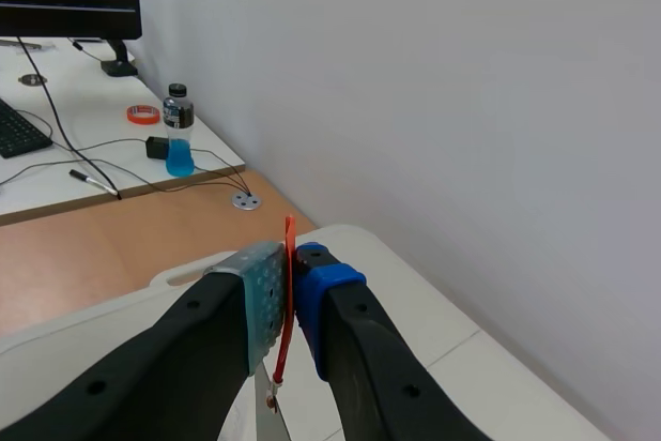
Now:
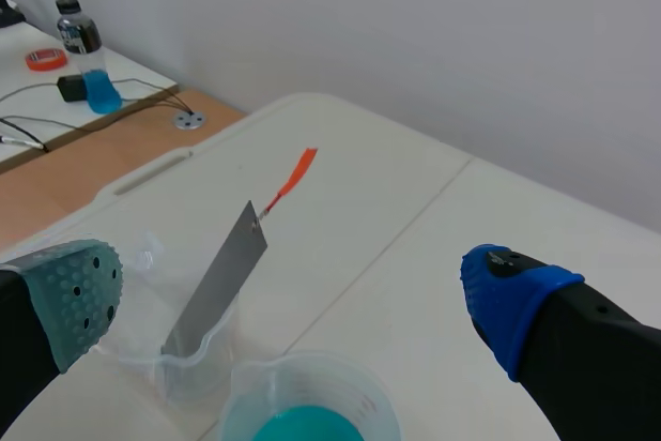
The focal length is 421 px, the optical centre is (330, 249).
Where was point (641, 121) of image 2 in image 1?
[637, 336]
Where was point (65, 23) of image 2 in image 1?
[170, 102]
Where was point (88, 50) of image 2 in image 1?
[181, 126]
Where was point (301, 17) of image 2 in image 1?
[365, 151]
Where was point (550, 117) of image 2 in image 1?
[559, 304]
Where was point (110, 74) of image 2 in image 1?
[192, 144]
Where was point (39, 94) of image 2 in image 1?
[128, 146]
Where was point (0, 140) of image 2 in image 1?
[84, 179]
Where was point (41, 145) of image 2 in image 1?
[116, 191]
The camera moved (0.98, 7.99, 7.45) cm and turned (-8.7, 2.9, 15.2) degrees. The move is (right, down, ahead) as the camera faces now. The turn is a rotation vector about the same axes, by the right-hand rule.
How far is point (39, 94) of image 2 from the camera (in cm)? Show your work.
Same point in image 1: (128, 146)
Lens distortion: small
Without the rotation = (128, 146) rotated by (8.7, -2.9, -15.2) degrees = (62, 137)
Disparity in y = 137 − 94 = 43 px
Pixels from centre = 137 − 249 = -112 px
Depth = (focal length × move down − pixels from centre × move ahead) / disparity = (421 × 7.99 − (-112) × 7.45) / 43 = (3363.79 − (-834.4)) / 43 = 4198.19 / 43 = 97.6 cm
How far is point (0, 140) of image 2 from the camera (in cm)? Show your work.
Same point in image 1: (84, 179)
Lens distortion: too large to triangulate
Depth ≈ 83.7 cm
